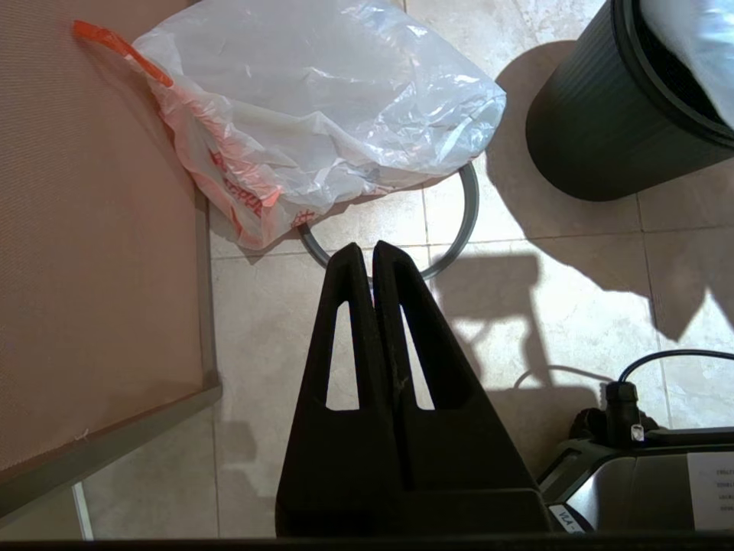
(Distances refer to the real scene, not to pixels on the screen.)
point-to-point distance point (84, 304)–point (527, 374) = 562mm.
point-to-point distance point (615, 393)–point (202, 330) = 450mm.
point-to-point distance point (60, 312)–point (594, 460) = 433mm.
farther item, point (615, 393) vs point (202, 330) = Point (202, 330).
estimated depth of point (84, 304) = 326mm.
point (630, 376) z distance from camera = 709mm.
